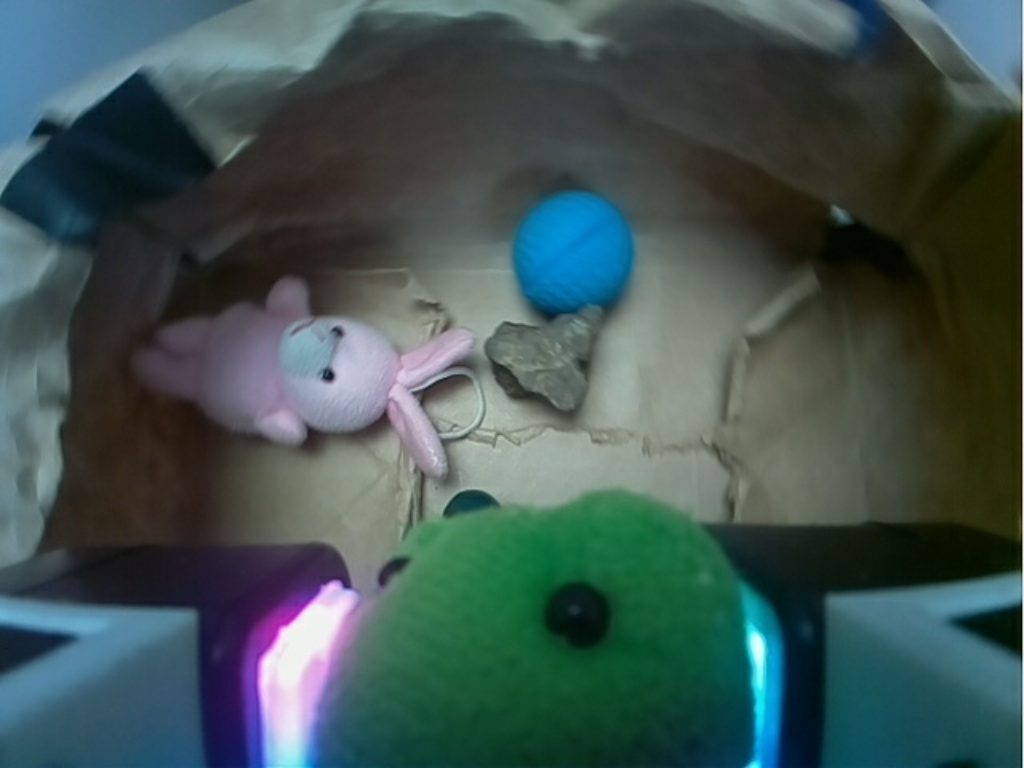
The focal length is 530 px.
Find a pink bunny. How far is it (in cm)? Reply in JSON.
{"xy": [272, 372], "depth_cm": 16.6}
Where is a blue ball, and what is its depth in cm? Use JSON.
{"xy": [573, 240], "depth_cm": 16.0}
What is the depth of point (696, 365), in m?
0.19
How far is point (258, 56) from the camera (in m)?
0.10
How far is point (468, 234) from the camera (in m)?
0.20
